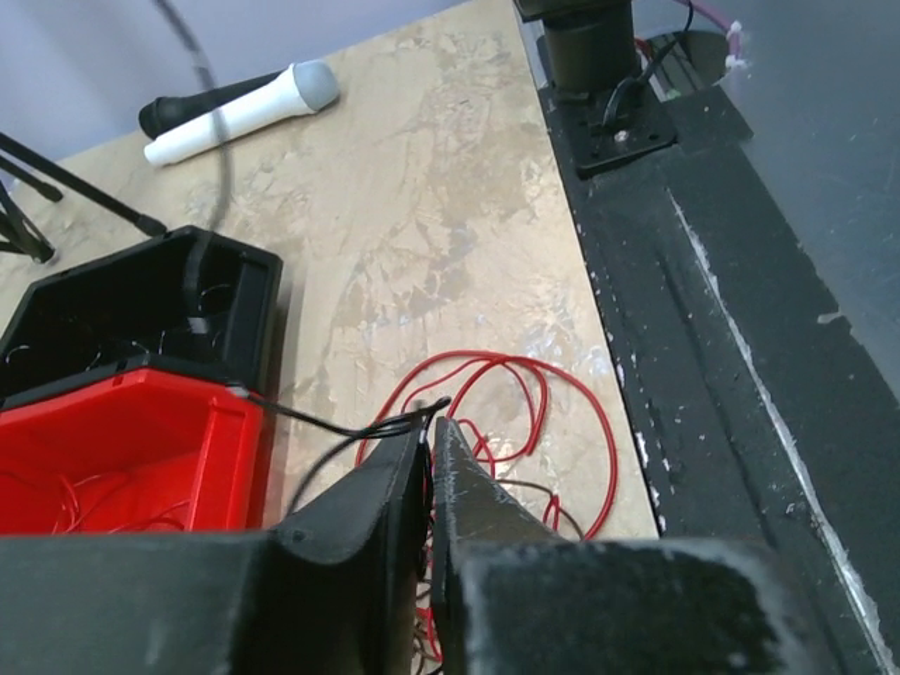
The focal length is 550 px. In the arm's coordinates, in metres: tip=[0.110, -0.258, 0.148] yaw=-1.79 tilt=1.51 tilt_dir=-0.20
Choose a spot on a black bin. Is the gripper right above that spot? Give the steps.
Black bin: at (104, 317)
Spot straight below the gripper: (543, 565)
Gap right in the image ~ -0.310 m
Gap up in the image ~ 0.201 m
Image right, in the arm's axes = (cos(yaw), sin(yaw)) = (cos(-1.79), sin(-1.79)) = (-0.217, -0.976)
Image up, in the arm's axes = (-sin(yaw), cos(yaw)) = (0.976, -0.217)
Move = gap right * image right + gap up * image up = -0.310 * (-0.217, -0.976) + 0.201 * (0.976, -0.217) = (0.263, 0.259) m
New position = tip + move = (0.110, -0.258) + (0.263, 0.259) = (0.373, 0.001) m
Length of the move = sqrt(0.263**2 + 0.259**2) = 0.369 m
Lined up (within 0.02 m)? 0.369 >= 0.02, so no
